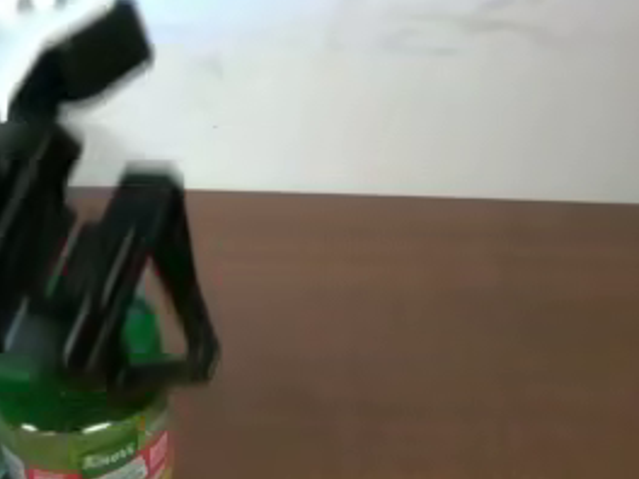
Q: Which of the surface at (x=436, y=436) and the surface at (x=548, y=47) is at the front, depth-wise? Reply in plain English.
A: The surface at (x=436, y=436), it seems.
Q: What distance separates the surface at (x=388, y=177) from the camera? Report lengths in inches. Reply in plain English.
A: Maybe 24.6 inches.
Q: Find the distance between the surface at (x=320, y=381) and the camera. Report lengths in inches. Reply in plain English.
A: I'd say 16.2 inches.
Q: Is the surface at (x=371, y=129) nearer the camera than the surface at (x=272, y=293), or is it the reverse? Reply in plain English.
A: The surface at (x=272, y=293) sits closer.
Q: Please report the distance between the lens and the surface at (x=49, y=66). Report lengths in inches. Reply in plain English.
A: 9.9 inches, roughly.
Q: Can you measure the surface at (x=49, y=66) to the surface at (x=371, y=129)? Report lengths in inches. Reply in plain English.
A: I'd say 14.9 inches.
